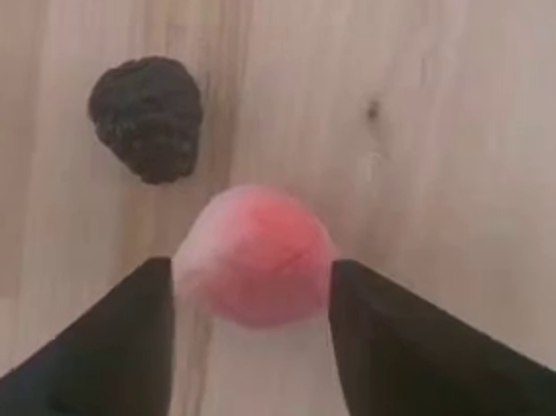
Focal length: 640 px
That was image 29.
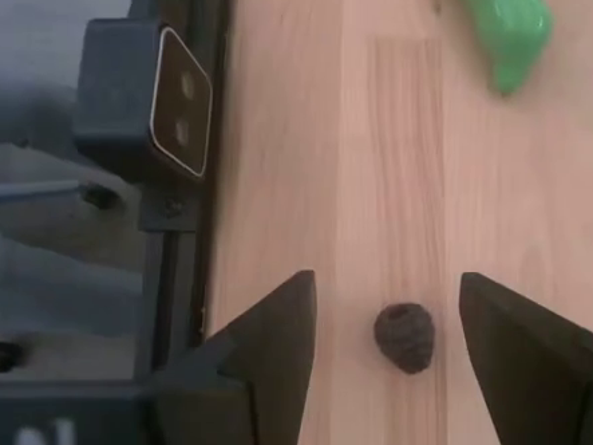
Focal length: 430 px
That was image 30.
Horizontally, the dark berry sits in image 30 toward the right.
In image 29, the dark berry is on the left.
